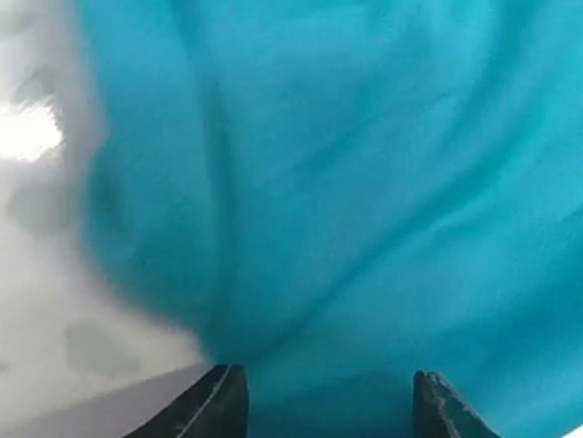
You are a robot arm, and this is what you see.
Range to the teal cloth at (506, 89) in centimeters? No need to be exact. Approximately 17 centimetres.
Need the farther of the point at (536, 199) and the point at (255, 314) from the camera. The point at (536, 199), it's more distant.
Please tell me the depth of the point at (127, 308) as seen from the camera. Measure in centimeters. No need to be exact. Somewhere near 15 centimetres.
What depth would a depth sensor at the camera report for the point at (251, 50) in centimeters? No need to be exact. 15 centimetres, roughly.
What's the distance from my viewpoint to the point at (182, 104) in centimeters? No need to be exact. Its depth is about 15 centimetres.
